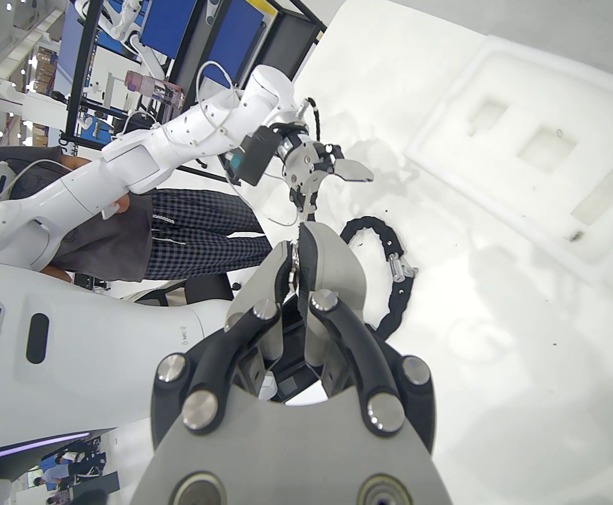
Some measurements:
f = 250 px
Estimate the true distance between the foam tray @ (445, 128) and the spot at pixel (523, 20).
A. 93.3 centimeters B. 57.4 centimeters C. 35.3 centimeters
A

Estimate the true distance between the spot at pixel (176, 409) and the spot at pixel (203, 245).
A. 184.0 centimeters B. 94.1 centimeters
B

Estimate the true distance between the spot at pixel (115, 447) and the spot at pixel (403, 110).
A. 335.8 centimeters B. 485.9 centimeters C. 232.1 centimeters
B

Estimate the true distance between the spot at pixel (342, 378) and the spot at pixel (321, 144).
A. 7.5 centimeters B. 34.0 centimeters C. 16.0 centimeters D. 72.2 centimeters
B

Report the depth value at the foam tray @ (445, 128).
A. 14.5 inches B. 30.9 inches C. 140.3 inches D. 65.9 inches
A

